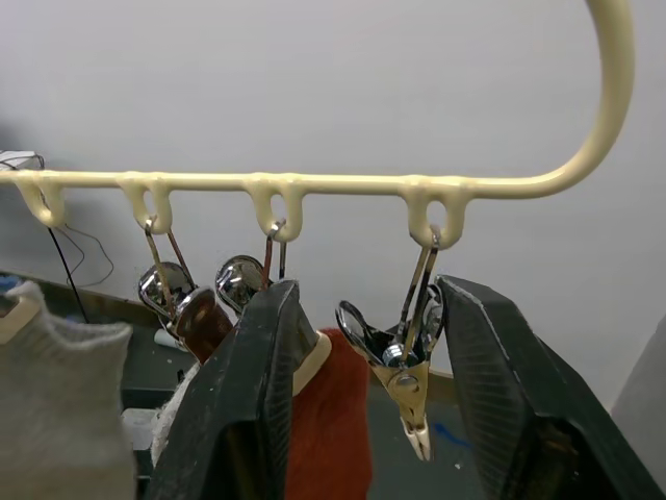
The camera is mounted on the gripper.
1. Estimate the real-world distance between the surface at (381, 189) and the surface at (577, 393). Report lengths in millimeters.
65 millimeters
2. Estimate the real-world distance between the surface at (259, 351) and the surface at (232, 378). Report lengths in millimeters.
7 millimeters
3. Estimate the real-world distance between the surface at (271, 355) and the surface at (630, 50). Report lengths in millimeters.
92 millimeters
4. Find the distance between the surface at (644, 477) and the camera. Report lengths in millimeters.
57 millimeters
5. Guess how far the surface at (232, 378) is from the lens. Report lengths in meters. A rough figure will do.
0.06 meters
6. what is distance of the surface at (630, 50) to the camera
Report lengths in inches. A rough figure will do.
3 inches
